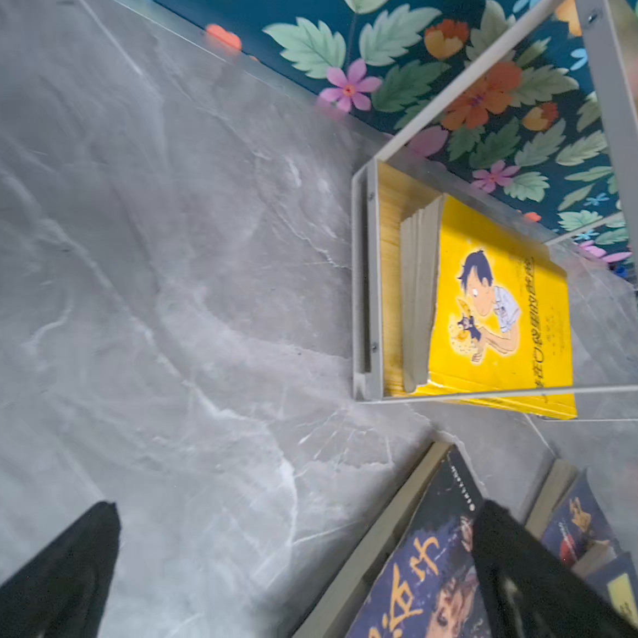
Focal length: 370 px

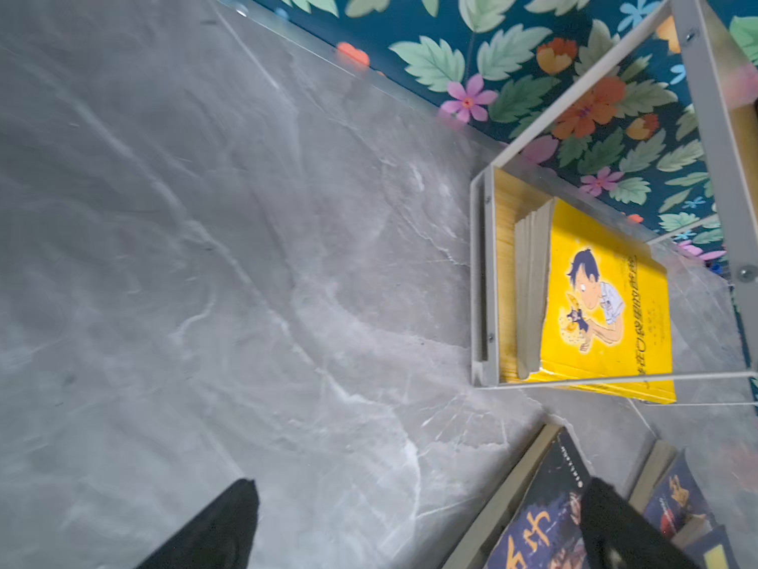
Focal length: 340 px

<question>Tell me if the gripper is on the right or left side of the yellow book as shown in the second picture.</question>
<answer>left</answer>
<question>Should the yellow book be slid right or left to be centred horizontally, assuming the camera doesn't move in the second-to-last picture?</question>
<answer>left</answer>
